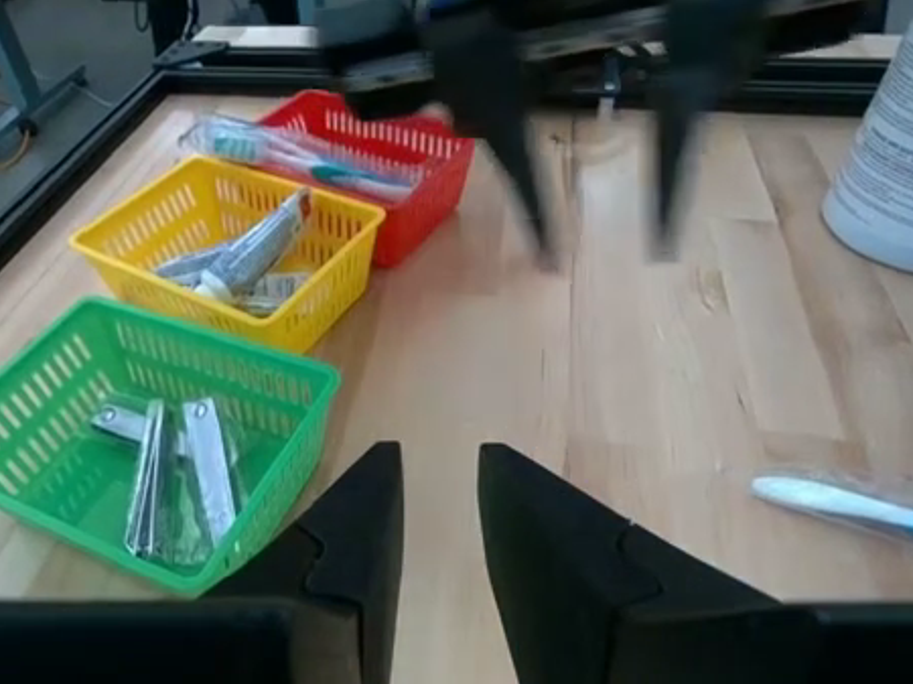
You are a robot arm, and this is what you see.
Which of the image's two halves, left or right, should you print if you want the blue toothbrush seen at column 875, row 508 in the print?

right

For someone standing behind the camera and looking the same way, is the blue toothbrush seen at column 875, row 508 to their right or left?

right

Rotating the image by a full turn, which half holds the green basket seen at column 177, row 449, right or left?

left

